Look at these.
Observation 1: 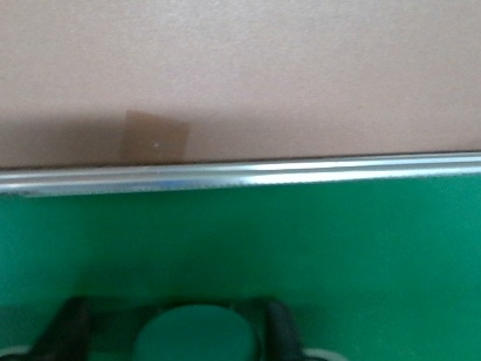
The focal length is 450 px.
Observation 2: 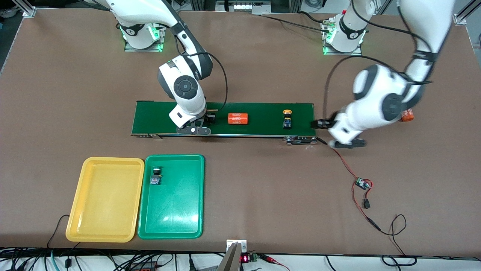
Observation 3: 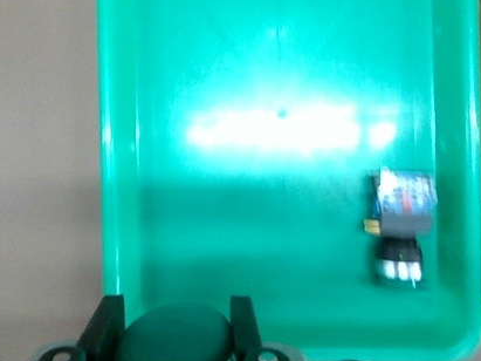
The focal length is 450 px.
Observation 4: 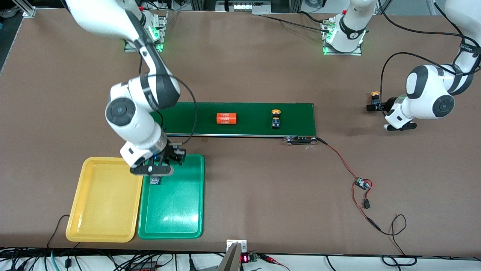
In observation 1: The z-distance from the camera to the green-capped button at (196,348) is 13.4 cm.
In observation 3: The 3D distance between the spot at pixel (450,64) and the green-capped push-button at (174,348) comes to 27.1 cm.
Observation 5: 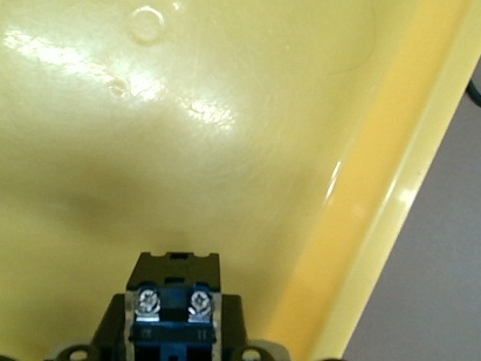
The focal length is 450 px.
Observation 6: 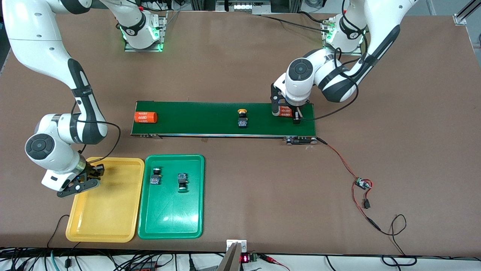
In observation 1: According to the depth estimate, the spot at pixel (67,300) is 14.5 cm from the camera.
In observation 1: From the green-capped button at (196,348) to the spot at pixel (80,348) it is 4.2 cm.
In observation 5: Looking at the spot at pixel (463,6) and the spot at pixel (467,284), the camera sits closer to the spot at pixel (463,6).
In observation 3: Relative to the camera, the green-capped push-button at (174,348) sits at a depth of 13.0 cm.
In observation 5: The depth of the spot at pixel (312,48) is 20.8 cm.
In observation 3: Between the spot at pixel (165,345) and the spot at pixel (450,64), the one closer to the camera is the spot at pixel (165,345).
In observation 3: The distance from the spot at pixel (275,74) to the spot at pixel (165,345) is 23.2 cm.
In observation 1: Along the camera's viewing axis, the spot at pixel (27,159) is 20.1 cm out.
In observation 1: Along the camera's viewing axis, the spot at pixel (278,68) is 20.5 cm out.
